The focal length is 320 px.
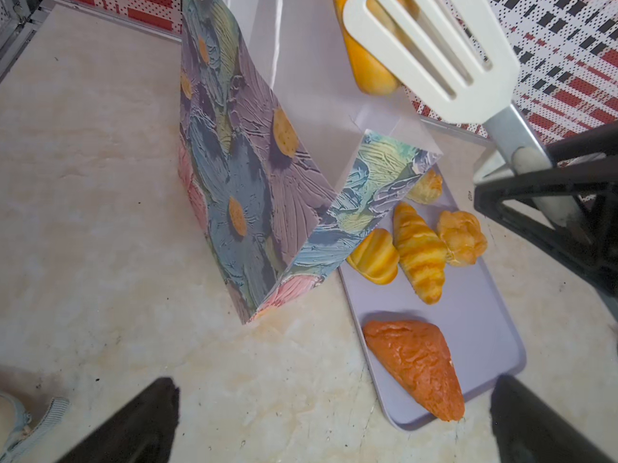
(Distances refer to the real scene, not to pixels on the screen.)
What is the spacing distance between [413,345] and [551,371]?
0.956 feet

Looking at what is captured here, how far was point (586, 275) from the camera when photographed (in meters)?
0.15

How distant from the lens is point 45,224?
36.9 centimetres

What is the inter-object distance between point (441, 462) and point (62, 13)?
76.8cm

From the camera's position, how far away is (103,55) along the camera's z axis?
478 millimetres

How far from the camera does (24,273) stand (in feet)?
1.14

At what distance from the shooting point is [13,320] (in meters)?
0.33

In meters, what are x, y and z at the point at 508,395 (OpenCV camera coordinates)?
(0.053, 0.040, 0.083)

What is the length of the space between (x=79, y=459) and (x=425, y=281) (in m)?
0.44

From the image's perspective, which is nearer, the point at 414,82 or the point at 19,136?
the point at 414,82

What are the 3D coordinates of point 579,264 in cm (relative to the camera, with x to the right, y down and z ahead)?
(13.9, 1.6, 15.6)

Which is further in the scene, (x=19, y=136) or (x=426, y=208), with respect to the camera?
(x=426, y=208)

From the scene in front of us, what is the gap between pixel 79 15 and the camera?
19.47 inches

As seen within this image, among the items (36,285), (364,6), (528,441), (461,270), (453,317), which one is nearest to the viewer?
(528,441)

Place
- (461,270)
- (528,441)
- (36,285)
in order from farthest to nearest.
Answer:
(461,270), (36,285), (528,441)

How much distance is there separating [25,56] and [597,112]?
1.06 m

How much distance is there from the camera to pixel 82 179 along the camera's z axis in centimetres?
39.9

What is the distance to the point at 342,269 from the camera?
453 millimetres

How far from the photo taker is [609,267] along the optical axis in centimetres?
14.7

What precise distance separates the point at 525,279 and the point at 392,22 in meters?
0.57

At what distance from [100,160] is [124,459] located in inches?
16.34

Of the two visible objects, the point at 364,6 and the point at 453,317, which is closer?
the point at 364,6

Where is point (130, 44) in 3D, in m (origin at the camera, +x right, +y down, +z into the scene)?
(-0.270, -0.270, 0.504)
